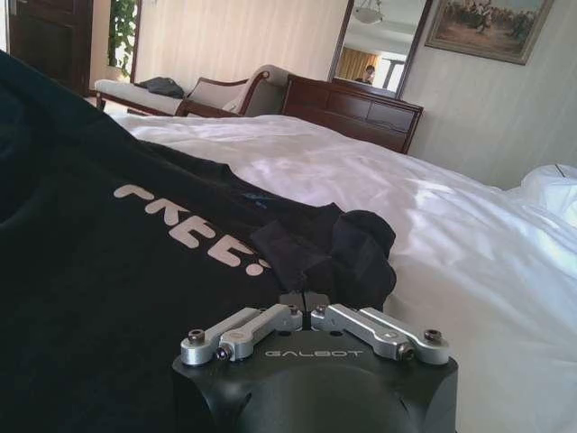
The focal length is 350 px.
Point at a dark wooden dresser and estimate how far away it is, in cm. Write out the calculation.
Location: (365, 116)
Edge pixels: (287, 91), (413, 130)
Apparent size = sqrt((413 - 287)^2 + (130 - 91)^2) = 132 px
Actual size ≈ 112.6 cm
Depth = focal length * actual size / apparent size = 350 * 112.6 / 132 = 298.6 cm
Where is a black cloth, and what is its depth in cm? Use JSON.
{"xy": [165, 86], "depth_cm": 350.1}
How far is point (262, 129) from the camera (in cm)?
101.2
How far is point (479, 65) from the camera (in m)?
2.931
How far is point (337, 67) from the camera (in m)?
3.299
